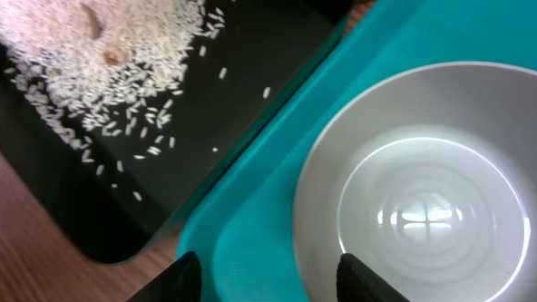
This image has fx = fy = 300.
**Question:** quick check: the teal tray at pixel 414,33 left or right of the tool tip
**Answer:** Right, judging by the image.

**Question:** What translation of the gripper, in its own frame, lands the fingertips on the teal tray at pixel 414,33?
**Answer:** Move 8.0 cm right, 6.9 cm up and 10.5 cm forward.

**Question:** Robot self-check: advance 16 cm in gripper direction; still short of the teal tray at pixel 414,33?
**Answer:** no

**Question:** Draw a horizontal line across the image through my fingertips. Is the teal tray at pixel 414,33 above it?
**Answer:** Yes.

